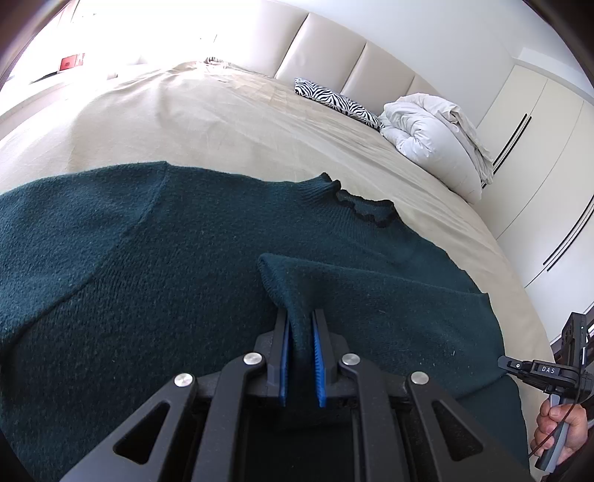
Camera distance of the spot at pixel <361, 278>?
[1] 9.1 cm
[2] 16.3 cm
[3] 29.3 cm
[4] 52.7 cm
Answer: [2] 16.3 cm
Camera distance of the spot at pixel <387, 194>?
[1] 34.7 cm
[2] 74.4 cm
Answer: [1] 34.7 cm
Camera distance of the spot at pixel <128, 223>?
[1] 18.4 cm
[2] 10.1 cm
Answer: [2] 10.1 cm
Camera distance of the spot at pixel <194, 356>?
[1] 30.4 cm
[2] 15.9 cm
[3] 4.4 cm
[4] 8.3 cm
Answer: [4] 8.3 cm
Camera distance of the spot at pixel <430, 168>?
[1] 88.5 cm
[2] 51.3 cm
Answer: [1] 88.5 cm
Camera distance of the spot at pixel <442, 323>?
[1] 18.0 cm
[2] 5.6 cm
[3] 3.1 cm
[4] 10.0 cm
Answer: [1] 18.0 cm
